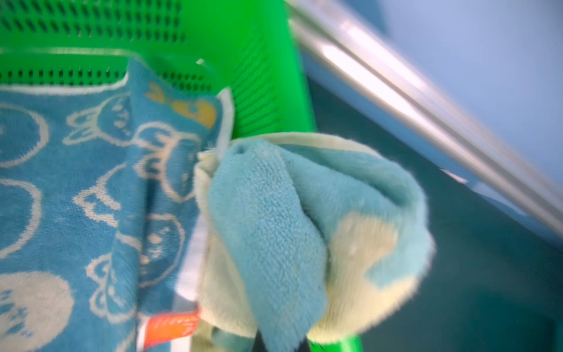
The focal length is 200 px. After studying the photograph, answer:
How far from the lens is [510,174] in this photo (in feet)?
0.777

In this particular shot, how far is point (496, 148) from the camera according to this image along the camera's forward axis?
22.5cm

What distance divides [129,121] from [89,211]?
0.069m

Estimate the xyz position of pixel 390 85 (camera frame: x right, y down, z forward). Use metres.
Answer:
(0.110, -0.094, 0.194)

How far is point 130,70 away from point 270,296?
192mm

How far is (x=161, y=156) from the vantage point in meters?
0.149

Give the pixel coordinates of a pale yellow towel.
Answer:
[349,243]

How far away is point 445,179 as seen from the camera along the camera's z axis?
0.306 m

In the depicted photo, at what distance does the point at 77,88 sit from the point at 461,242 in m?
0.488

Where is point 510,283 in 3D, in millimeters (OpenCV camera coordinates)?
(382, 146, 322)

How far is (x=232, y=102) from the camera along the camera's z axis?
187mm

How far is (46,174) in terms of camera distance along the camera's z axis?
0.443ft

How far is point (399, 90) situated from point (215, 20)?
179 mm

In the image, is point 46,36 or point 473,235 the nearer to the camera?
point 46,36

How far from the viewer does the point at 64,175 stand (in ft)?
0.449

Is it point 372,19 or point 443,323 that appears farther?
point 443,323

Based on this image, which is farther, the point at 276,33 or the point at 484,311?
the point at 484,311

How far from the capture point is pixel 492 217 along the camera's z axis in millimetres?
328
